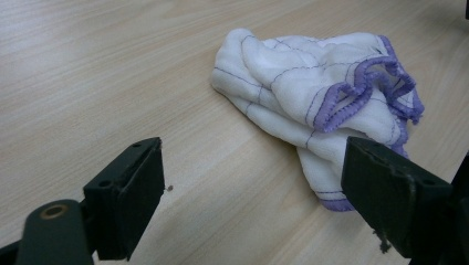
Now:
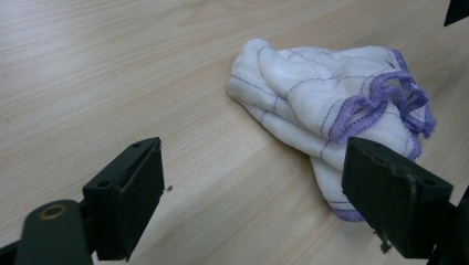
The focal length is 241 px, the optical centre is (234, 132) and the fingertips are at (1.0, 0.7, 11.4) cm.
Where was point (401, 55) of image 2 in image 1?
[388, 41]
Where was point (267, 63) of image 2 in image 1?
[250, 53]
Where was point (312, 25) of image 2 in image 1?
[299, 14]
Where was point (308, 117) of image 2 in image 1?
[292, 107]
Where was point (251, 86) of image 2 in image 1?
[235, 77]
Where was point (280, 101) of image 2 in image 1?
[264, 91]
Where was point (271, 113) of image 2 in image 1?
[256, 104]
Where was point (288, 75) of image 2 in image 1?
[272, 65]
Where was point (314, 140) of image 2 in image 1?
[300, 130]
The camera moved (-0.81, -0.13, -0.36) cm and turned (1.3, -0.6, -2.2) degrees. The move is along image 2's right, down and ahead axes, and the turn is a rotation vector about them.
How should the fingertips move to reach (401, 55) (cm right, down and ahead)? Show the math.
In image 1: (388, 41)
Lens distortion: small
Without the rotation = (388, 41) rotated by (-1.3, 0.6, 2.2) degrees = (394, 53)
Shift in x = 394 - 401 = -7 px, too small to triangulate
Estimated depth ≈ 19.0 cm
Right of the camera ≈ 13.3 cm
Down from the camera ≈ -6.2 cm
From the fingertips = (right, down, depth) - fingertips = (13.3, -6.2, 19.0) - (1.0, 0.7, 11.4) = (12.3, -6.9, 7.6) cm
Would the fingertips close on that exact spot? no
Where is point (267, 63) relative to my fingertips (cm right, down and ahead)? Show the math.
In image 1: (250, 53)
Lens distortion: small
Without the rotation = (250, 53) rotated by (-1.3, 0.6, 2.2) degrees = (255, 60)
Shift in x = 255 - 267 = -12 px
Pixels from centre = 255 - 234 = 21 px
Depth = (focal length * move right - pixels from centre * move ahead) / shift = (241 * (-0.81) - 21 * (-0.36)) / (-12) = (-195.21 - (-7.56)) / (-12) = -187.65 / (-12) = 15.6 cm
Right of the camera = (x - centre x) * depth / focal length = (267 - 234) * 15.6 / 241 = 2.1 cm
Down from the camera = (y - centre y) * depth / focal length = (63 - 132) * 15.6 / 241 = -4.5 cm
From the fingertips = (right, down, depth) - fingertips = (2.1, -4.5, 15.6) - (1.0, 0.7, 11.4) = (1.1, -5.2, 4.2) cm
Would the fingertips close on that exact spot? no
